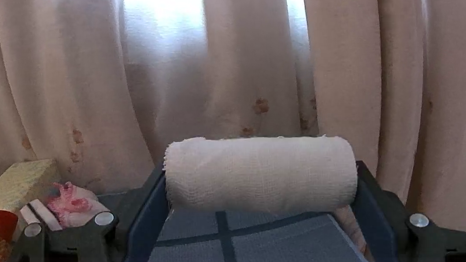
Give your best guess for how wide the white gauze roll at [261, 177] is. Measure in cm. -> 3.0 centimeters.
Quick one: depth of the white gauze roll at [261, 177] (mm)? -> 97 millimeters.
